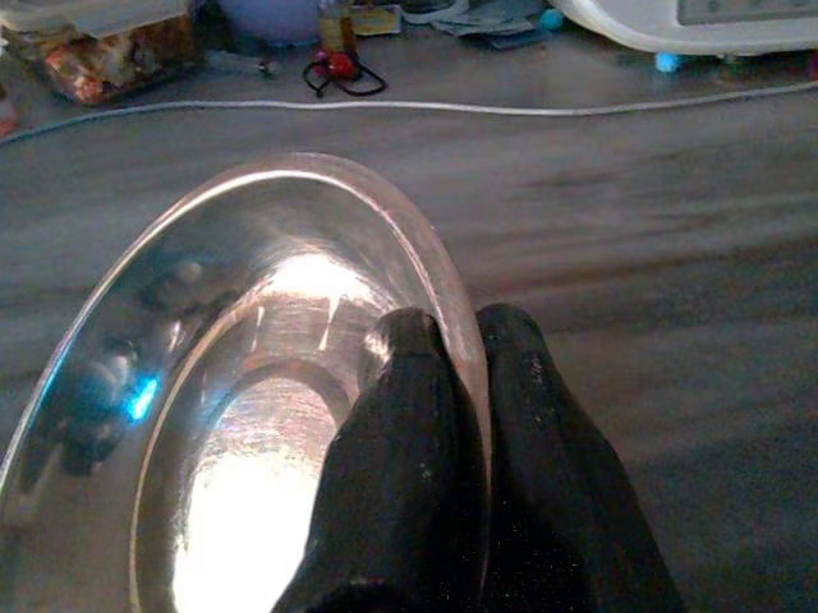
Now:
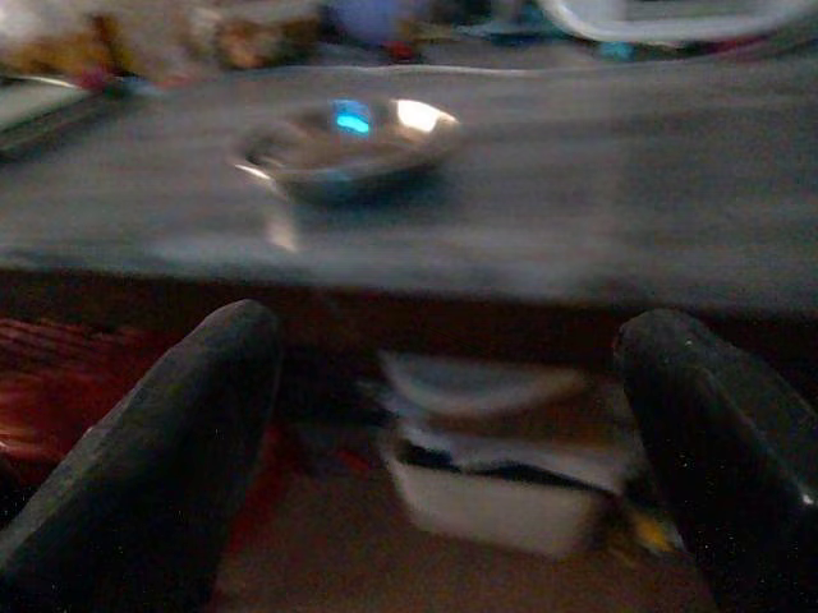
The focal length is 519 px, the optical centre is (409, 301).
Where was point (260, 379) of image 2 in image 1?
on the gripper
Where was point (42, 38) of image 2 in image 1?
out of view
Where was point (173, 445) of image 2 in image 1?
on the gripper
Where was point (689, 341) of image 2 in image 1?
on the gripper
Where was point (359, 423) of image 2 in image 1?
hidden
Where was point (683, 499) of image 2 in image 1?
on the gripper
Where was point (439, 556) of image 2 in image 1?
out of view
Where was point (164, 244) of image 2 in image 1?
out of view
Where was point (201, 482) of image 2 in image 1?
on the gripper
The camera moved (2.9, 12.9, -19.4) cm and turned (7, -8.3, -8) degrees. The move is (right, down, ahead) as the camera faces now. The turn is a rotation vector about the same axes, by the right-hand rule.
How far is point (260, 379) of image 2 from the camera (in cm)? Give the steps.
Match in image 1: it moves with the camera, so can't triangulate
Depth by eye: about 8.9 cm
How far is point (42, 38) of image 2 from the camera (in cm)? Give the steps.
Match in image 1: out of view, so can't triangulate
Depth by eye: about 59.9 cm
